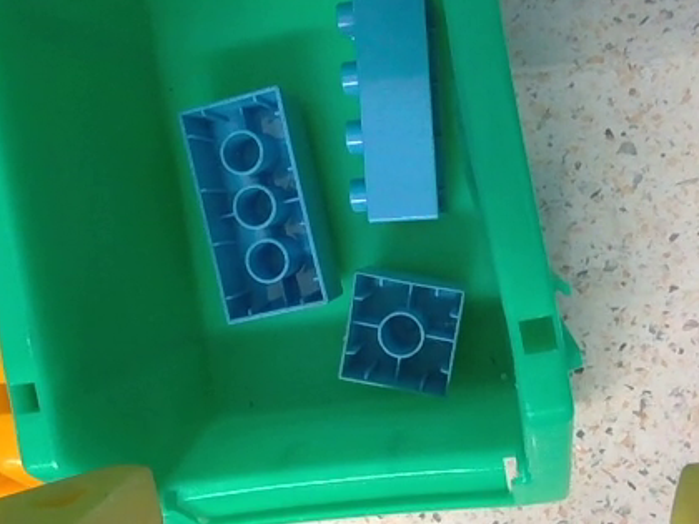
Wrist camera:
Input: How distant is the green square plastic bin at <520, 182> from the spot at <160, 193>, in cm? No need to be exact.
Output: 12 cm
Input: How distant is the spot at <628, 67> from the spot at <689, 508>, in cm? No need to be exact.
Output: 14 cm
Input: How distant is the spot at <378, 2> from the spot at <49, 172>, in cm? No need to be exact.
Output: 9 cm
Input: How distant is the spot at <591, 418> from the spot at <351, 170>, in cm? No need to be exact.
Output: 11 cm
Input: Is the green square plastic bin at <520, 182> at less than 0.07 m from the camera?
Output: No
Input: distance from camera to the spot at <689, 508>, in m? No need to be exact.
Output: 0.09 m
